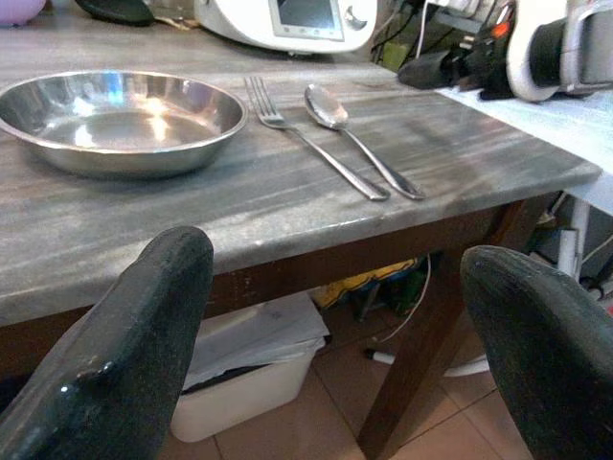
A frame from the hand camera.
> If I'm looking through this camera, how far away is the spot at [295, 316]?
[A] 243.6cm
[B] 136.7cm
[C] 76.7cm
C
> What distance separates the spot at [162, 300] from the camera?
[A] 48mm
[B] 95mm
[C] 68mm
C
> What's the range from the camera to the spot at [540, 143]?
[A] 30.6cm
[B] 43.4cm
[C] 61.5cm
B
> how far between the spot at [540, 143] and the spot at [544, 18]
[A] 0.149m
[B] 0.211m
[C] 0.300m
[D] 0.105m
B
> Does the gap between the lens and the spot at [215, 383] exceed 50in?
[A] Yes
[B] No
B
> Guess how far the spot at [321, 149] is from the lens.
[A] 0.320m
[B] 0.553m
A
